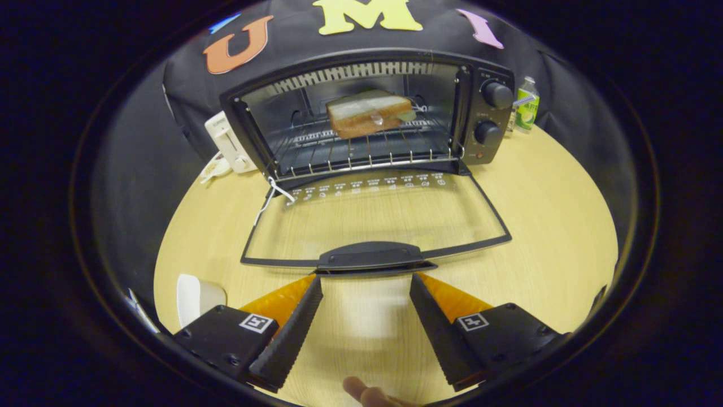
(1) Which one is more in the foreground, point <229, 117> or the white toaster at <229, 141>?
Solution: point <229, 117>
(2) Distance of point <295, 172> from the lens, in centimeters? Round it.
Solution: 22
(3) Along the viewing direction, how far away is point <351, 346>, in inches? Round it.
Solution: 5
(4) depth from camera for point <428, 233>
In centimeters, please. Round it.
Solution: 18
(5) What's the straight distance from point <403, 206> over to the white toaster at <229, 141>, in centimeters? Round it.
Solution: 31
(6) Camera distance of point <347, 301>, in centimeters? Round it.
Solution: 15
